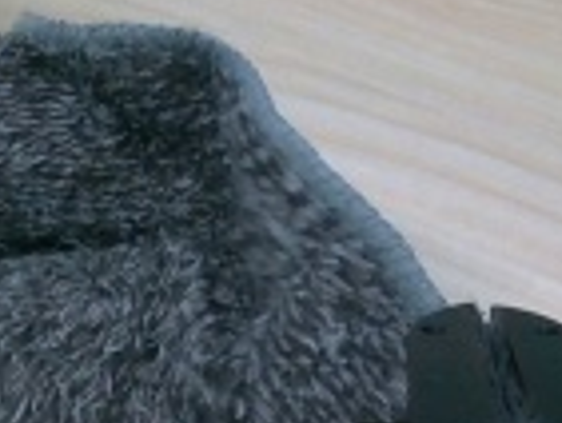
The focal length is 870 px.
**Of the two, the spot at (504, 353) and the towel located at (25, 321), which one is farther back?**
towel located at (25, 321)

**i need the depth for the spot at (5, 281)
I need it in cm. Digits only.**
22.9

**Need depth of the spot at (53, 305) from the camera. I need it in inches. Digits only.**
8.8

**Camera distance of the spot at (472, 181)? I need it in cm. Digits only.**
23.7

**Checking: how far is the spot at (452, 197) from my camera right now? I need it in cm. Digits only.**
23.5

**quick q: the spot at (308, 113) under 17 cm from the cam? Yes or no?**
no

